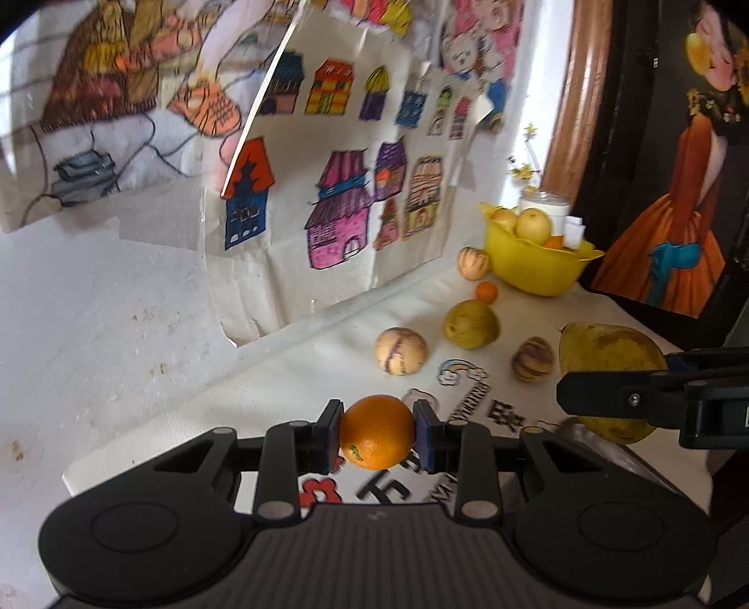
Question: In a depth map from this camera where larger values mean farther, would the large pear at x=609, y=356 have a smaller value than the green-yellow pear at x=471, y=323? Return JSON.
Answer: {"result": "yes"}

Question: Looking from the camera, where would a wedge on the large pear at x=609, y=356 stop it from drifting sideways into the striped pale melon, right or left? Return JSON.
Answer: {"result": "left"}

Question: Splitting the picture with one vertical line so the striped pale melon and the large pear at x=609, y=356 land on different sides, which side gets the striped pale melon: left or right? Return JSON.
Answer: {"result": "left"}

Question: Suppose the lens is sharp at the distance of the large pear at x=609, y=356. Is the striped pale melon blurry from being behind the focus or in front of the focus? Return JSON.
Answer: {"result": "behind the focus"}

